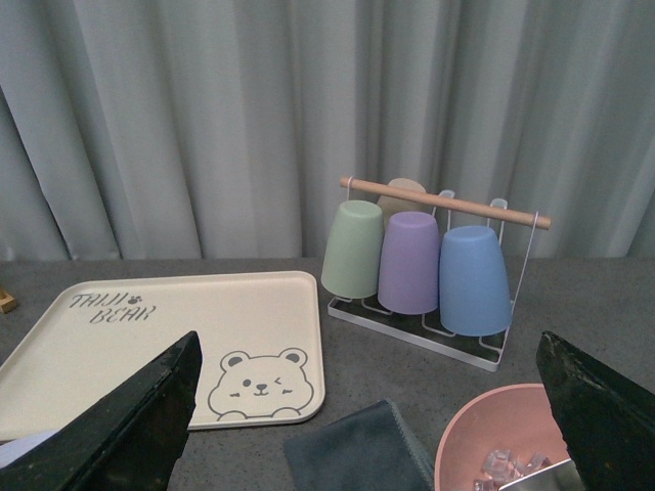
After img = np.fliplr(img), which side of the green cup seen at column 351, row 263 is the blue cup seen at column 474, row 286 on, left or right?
left

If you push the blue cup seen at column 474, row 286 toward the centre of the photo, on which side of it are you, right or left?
right

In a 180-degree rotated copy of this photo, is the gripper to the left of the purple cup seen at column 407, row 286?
no

